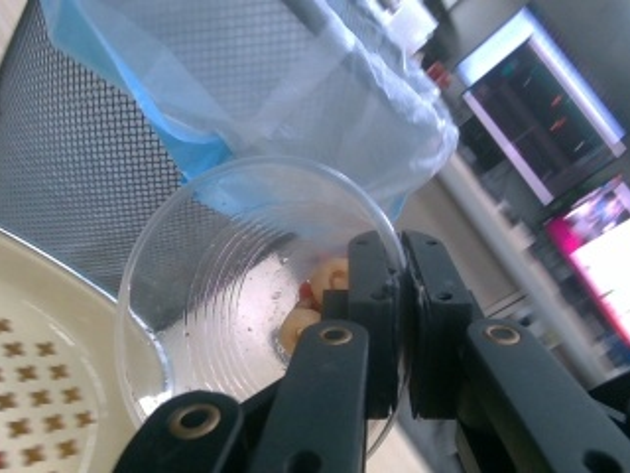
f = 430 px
[request] Estimate the camera's range to the spot at [231, 296]. Use mm. No need to be exact. Format: JSON
[reply] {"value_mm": 155}
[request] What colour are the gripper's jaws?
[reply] Black
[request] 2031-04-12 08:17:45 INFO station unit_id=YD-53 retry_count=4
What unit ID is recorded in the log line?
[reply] The unit ID recorded is YD-53.
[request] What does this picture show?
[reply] A black gripper holds a clear plastic cup with a few small pieces inside, next to a cream-coloured basket with holes and a mesh bin lined with a blue-tinted plastic bag, with screens in the background.
[request] Depth-wise, the spot at [211, 148] or the spot at [627, 36]: which comes first? Format: JSON
[reply] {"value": "spot at [211, 148]"}
[request] Quick one: the spot at [50, 369] or the spot at [314, 56], which is farther out from the camera? Format: JSON
[reply] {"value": "spot at [50, 369]"}
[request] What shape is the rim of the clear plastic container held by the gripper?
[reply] The rim is round.
